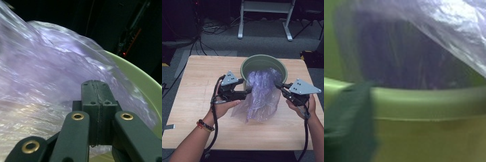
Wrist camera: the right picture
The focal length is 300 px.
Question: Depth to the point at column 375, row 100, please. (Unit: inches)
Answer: 4.5

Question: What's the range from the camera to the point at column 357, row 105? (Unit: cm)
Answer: 8.7

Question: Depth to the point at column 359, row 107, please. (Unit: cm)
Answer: 8.8

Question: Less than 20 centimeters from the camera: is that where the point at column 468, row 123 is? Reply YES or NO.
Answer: YES.

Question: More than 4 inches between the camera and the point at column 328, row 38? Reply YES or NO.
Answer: YES.

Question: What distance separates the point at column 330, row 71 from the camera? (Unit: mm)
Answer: 291

